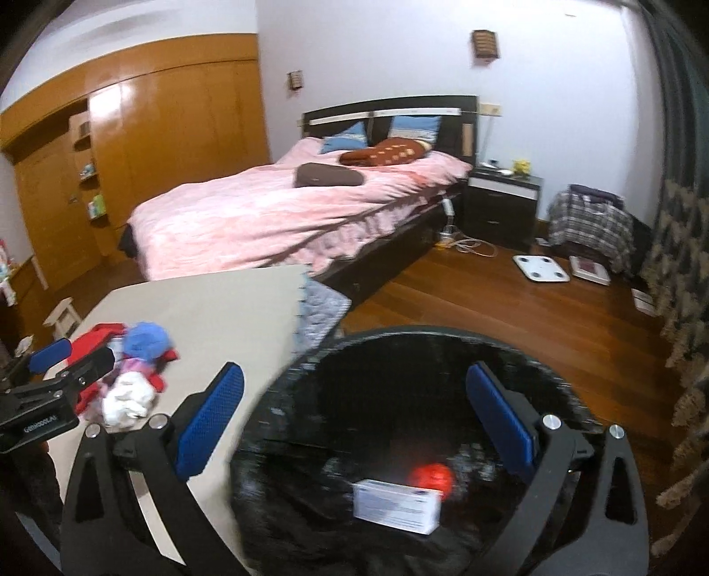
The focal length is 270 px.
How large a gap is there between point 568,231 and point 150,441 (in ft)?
6.23

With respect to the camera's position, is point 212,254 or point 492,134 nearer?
point 212,254

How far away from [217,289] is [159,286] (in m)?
0.19

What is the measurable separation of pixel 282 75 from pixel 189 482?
3651mm

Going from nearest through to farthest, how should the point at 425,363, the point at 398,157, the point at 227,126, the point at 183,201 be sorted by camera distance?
the point at 425,363 < the point at 183,201 < the point at 398,157 < the point at 227,126

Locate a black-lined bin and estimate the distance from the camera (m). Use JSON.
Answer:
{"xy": [399, 399], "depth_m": 0.320}

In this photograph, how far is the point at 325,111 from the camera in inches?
91.82

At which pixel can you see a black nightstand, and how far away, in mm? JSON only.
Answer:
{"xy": [503, 204], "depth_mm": 1438}

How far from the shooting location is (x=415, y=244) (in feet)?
4.68

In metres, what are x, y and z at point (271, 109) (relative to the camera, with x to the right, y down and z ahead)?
(-1.084, -2.347, 2.817)

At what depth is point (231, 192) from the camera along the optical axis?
1.25m

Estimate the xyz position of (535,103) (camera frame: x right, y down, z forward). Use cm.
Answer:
(122.5, -127.5, 119.5)

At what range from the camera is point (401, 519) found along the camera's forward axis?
227 millimetres

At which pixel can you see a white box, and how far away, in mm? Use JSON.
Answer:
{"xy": [399, 505], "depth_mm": 237}

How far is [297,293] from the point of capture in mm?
451

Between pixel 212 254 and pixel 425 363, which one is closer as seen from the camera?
pixel 425 363

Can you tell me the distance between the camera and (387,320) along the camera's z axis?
1.10 m

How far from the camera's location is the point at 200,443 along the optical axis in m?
0.07

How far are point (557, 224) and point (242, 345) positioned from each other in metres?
1.79

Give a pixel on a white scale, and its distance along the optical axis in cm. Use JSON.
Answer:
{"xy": [541, 268], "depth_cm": 130.1}

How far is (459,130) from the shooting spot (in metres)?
1.63
